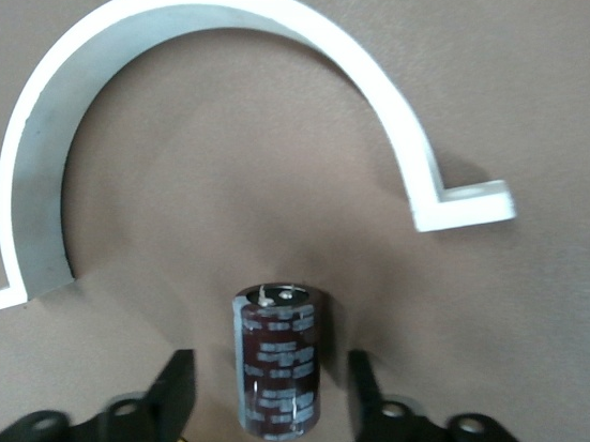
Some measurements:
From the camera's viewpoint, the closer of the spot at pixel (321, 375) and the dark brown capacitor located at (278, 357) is the dark brown capacitor located at (278, 357).
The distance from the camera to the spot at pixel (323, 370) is 0.159 m.
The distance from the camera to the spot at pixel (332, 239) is 0.149 m.
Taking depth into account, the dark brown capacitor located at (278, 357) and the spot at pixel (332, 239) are 0.045 m apart.
